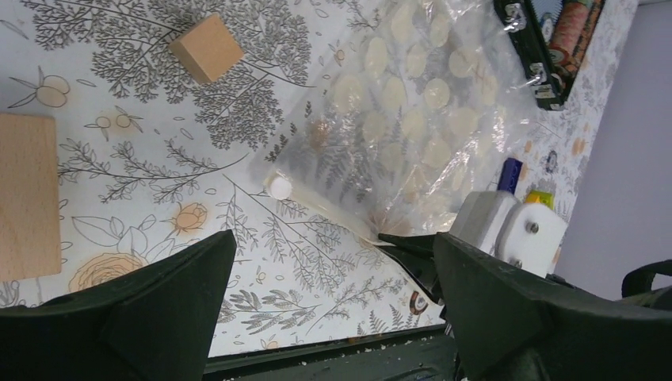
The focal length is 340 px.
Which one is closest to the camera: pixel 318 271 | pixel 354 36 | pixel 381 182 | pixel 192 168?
pixel 192 168

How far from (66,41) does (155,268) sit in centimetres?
13.5

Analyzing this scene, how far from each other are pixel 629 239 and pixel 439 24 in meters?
0.684

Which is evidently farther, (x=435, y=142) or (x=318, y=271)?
(x=435, y=142)

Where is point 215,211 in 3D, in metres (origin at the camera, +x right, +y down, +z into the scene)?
(-0.080, 0.011, 0.224)

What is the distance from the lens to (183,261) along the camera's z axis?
10.2 centimetres

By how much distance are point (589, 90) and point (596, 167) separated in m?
0.201

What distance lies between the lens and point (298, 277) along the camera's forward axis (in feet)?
0.924

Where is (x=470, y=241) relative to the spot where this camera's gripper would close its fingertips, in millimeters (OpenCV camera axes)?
(65, 4, 11)

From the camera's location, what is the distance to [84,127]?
170 millimetres

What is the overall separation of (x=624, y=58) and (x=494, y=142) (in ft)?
1.902

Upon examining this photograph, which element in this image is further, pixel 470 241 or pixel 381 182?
pixel 381 182

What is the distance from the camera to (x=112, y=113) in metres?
0.176

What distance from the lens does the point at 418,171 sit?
0.355 m

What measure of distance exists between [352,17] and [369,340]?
0.312 meters

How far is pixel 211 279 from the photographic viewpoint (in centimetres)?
12.1

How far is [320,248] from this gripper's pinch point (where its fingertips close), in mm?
144

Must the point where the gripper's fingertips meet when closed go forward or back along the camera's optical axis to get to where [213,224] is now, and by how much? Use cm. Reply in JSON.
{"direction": "forward", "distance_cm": 7.5}

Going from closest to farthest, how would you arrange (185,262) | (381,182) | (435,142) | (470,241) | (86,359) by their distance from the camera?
(86,359) → (185,262) → (470,241) → (381,182) → (435,142)

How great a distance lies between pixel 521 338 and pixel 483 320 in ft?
0.067

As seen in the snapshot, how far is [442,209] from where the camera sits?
0.403 metres

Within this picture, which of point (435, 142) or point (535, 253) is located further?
point (435, 142)

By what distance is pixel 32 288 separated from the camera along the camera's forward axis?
0.171 m

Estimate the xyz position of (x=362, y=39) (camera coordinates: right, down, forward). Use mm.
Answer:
(20, -123, 271)

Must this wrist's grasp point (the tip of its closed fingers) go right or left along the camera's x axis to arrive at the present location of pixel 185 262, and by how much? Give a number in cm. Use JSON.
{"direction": "left", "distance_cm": 4.3}

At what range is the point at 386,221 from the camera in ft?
1.112

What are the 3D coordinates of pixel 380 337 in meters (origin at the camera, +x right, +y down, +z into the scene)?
(0.048, 0.159, 0.378)
